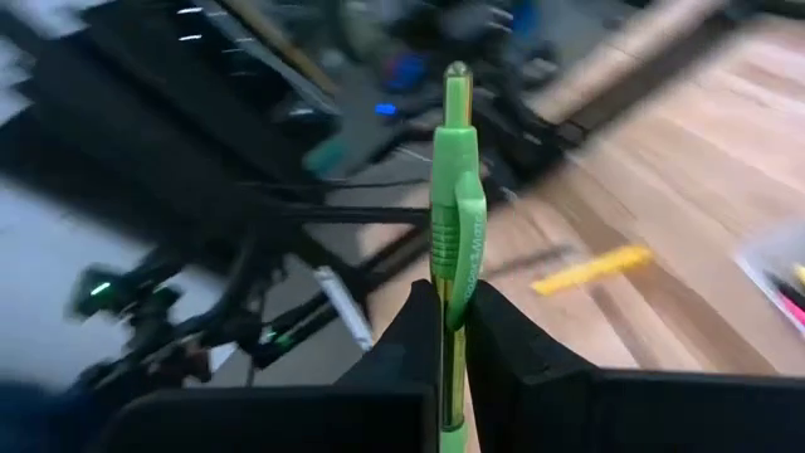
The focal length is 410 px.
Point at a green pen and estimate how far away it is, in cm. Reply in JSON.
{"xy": [457, 189], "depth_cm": 8.9}
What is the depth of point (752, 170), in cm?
44.0
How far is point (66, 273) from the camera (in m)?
2.562
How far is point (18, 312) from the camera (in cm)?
250.4
